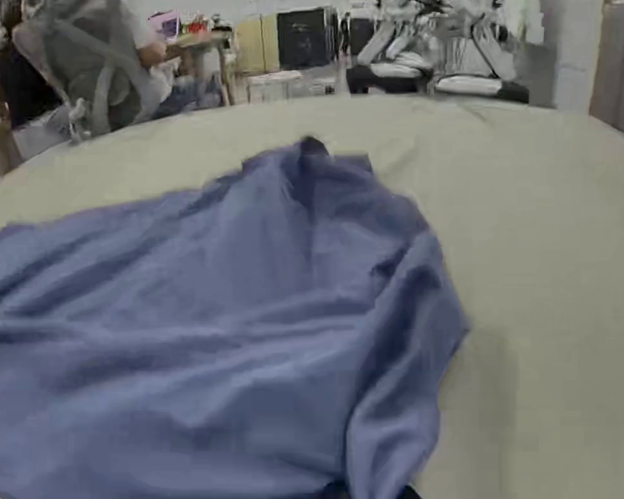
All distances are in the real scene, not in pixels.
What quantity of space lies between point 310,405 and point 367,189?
8.29 inches

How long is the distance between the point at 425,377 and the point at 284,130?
1.795 feet

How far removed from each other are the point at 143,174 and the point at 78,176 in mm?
249

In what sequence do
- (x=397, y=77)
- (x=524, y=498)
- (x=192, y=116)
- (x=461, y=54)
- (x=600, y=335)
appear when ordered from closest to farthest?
(x=524, y=498) < (x=600, y=335) < (x=192, y=116) < (x=461, y=54) < (x=397, y=77)

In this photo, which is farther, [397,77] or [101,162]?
[397,77]

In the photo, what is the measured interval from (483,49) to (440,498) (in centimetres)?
298.4

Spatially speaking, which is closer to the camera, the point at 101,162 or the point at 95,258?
the point at 95,258

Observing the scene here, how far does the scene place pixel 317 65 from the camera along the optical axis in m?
6.400

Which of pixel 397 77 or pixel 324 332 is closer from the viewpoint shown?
pixel 324 332

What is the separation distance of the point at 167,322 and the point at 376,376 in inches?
5.15

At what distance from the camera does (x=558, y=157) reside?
439 millimetres

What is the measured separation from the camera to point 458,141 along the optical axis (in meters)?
0.499

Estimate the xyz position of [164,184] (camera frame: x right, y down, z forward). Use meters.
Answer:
(-0.196, -0.092, 0.468)

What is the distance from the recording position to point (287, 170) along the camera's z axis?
1.030 feet

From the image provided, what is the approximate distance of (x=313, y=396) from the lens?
13.2 centimetres

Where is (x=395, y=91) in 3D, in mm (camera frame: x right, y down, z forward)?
(733, -1536, 3274)

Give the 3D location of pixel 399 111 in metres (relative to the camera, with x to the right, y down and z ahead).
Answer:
(0.162, -0.280, 0.689)

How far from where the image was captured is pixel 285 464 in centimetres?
12.0

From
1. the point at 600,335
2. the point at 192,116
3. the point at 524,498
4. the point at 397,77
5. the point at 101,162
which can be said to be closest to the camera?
the point at 524,498

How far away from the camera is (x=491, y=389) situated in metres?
0.156

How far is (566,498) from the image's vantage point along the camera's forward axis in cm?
10.1

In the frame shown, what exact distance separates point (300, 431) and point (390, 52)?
12.874 feet

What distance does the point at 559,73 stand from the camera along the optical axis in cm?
216.1
